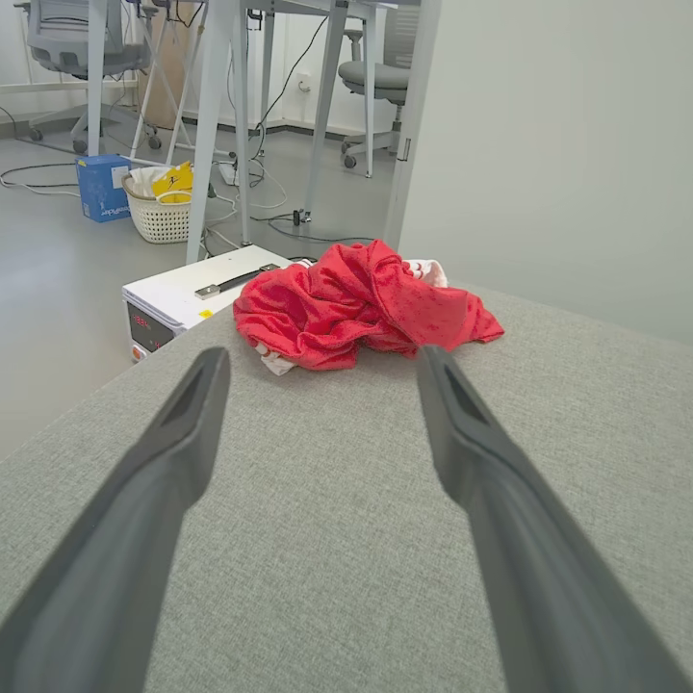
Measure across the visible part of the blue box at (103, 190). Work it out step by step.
Actual size ≈ 21.0 cm
Edges: (102, 155), (104, 221)
Size in the image = √((104 − 102)² + (221 − 155)²) = 66 px
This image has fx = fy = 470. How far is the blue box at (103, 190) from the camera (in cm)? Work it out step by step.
Depth = focal length × actual size / size in the image = 470 × 21.0 / 66 = 149.5 cm
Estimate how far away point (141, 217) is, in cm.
143.0
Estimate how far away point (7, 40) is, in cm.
242.0
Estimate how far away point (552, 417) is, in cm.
31.7
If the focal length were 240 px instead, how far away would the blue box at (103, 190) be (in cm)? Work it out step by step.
Depth = focal length × actual size / size in the image = 240 × 21.0 / 66 = 76.4 cm
